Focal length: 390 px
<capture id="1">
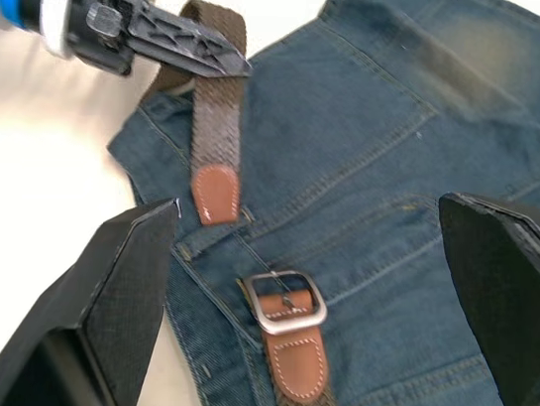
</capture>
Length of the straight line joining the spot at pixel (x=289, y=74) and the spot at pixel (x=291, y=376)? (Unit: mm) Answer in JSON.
{"result_mm": 261}

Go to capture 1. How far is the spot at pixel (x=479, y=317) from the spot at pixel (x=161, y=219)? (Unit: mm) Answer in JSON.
{"result_mm": 74}

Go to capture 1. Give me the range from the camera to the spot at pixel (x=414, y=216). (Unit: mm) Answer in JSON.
{"result_mm": 283}

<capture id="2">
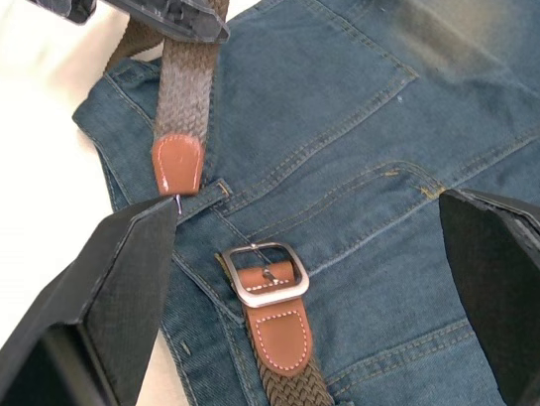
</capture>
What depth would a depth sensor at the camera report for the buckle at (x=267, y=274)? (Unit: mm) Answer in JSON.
{"result_mm": 222}

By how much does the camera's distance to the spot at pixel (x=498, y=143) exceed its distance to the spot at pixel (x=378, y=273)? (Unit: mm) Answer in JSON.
{"result_mm": 55}

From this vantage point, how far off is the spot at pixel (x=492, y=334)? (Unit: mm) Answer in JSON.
{"result_mm": 77}

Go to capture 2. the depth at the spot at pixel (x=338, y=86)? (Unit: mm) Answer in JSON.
{"result_mm": 319}

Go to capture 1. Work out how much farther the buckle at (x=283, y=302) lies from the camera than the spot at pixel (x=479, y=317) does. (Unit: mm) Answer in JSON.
{"result_mm": 150}

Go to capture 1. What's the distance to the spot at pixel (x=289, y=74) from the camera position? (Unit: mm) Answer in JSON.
{"result_mm": 360}

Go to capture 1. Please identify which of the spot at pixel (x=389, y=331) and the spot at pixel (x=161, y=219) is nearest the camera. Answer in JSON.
{"result": "spot at pixel (x=161, y=219)"}

